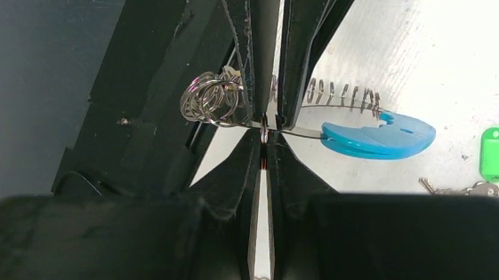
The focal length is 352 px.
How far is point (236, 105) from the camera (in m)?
0.15
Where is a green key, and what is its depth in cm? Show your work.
Pixel: (492, 154)
Edges: (493, 181), (496, 128)
Size in the image = sqrt((496 - 493)^2 + (181 - 128)^2) = 53 px
Physical size: about 4.8 cm
Distance = focal length * physical size / size in the image = 352 * 4.8 / 53 = 31.9 cm
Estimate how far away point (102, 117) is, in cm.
40.7
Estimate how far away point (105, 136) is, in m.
0.41
